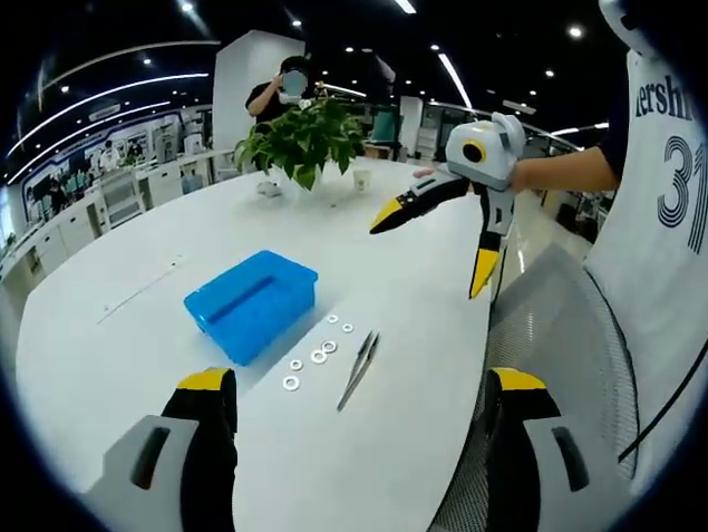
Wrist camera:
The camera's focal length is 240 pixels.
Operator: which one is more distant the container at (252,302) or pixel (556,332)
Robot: container at (252,302)
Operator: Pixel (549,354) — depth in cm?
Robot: 20.3
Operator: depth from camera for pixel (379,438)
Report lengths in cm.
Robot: 19.1
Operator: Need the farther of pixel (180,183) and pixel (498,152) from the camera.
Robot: pixel (180,183)
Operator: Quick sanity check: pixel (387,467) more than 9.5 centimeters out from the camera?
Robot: yes
